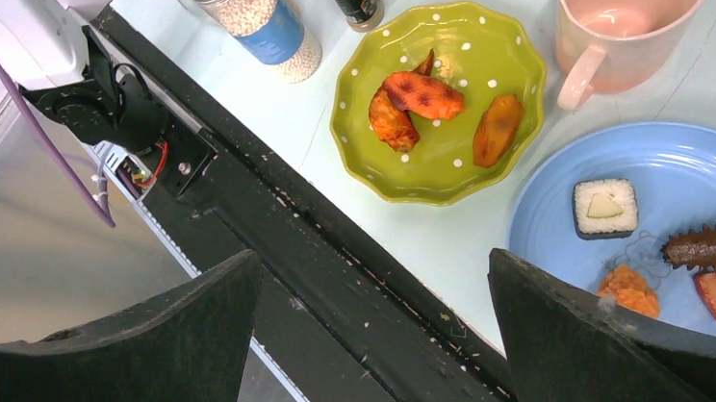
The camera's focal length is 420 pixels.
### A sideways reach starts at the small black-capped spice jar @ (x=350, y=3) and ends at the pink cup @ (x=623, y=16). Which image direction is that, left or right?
Right

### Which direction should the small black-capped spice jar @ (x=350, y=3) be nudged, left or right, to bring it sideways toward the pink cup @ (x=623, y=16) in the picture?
Right

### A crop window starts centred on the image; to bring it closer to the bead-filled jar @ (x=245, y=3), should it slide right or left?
Left

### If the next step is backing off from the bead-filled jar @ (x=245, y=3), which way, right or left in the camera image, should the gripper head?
Right

